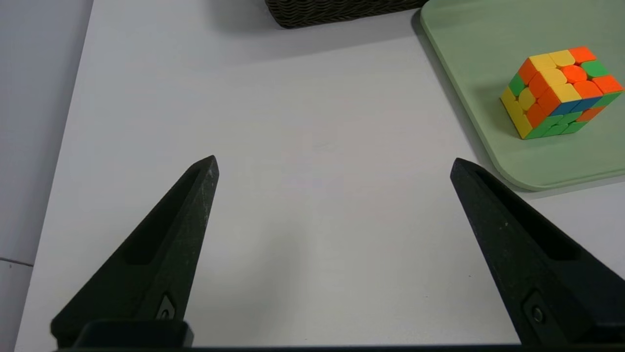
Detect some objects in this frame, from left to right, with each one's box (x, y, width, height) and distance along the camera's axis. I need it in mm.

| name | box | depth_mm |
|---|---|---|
| green tray | [421, 0, 204, 191] | 361 |
| colorful puzzle cube | [500, 46, 123, 93] | 259 |

